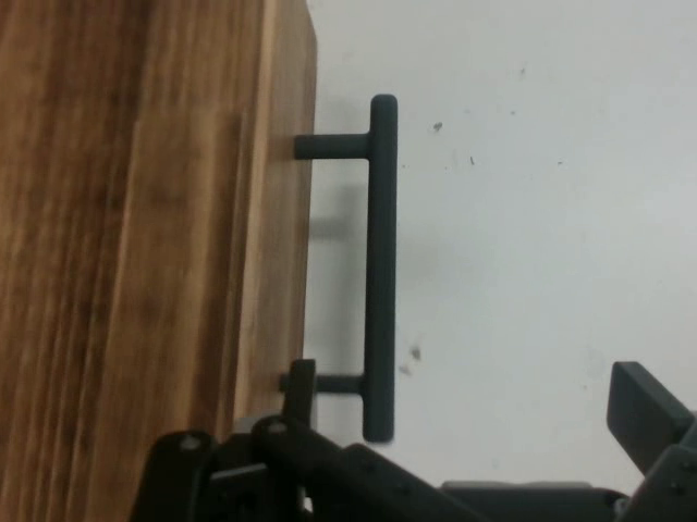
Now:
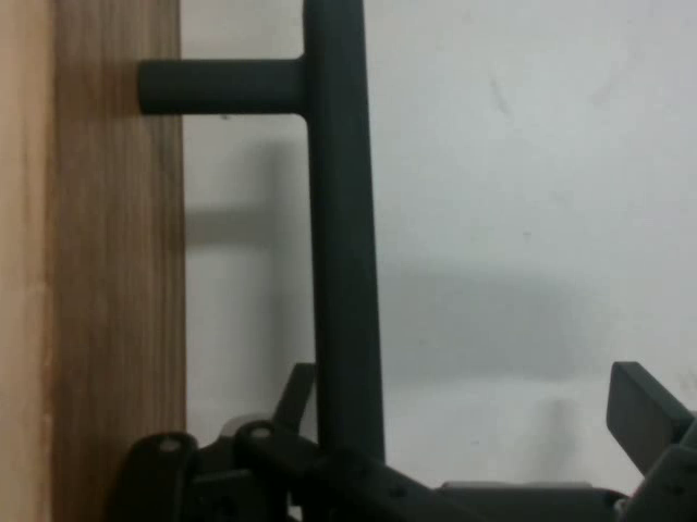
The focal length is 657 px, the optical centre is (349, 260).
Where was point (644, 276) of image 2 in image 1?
out of view
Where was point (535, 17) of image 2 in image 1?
out of view
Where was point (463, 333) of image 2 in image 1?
out of view
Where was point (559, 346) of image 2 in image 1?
out of view
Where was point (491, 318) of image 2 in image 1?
out of view
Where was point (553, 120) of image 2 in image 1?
out of view
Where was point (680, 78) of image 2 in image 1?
out of view
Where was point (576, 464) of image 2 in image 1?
out of view
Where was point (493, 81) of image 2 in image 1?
out of view
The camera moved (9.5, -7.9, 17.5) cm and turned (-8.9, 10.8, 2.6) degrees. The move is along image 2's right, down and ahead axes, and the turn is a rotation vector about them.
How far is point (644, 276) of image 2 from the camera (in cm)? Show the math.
Match in image 1: out of view, so can't triangulate
Depth by eye ≈ 23.5 cm
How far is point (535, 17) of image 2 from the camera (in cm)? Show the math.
Match in image 1: out of view, so can't triangulate
Depth by eye ≈ 24.5 cm
